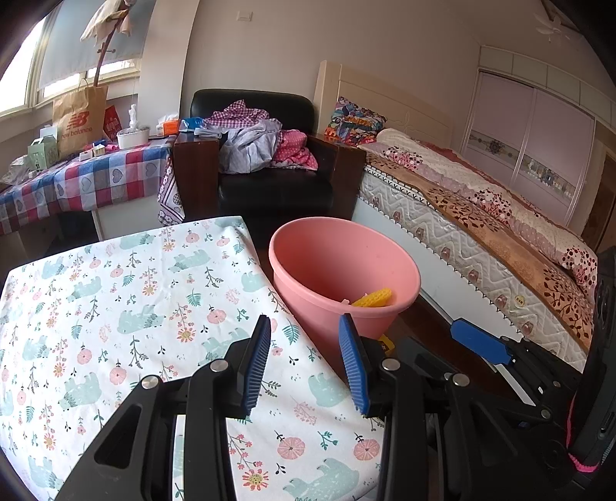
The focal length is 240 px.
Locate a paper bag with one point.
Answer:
(77, 120)

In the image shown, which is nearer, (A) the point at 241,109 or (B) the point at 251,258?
(B) the point at 251,258

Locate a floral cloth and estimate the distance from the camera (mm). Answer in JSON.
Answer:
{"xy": [116, 308], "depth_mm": 231}

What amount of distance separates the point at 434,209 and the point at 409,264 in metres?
0.678

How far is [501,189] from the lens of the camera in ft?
2.868

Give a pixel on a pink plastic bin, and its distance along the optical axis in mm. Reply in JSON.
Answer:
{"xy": [343, 270], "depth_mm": 452}

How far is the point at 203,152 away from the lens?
31.16 inches

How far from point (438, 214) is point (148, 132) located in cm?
138.2

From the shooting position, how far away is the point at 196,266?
32.6cm

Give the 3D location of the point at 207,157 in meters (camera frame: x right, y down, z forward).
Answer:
(-0.387, -0.407, 0.808)

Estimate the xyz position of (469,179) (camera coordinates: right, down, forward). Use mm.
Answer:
(860, -432, 975)

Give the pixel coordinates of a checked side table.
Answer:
(77, 181)

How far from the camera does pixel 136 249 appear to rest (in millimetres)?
322

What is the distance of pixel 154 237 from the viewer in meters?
0.343

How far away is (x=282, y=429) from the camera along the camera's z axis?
0.557ft

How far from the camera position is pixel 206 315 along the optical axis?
0.857 feet

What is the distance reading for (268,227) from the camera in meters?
1.112

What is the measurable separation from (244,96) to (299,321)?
1.438 m

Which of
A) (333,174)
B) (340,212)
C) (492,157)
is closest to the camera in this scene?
(333,174)

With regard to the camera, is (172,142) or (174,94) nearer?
(172,142)

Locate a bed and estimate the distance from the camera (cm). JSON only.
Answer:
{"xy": [481, 216], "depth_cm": 79.5}

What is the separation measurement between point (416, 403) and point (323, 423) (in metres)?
0.154

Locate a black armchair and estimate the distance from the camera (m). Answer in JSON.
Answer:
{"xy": [270, 174], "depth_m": 1.076}
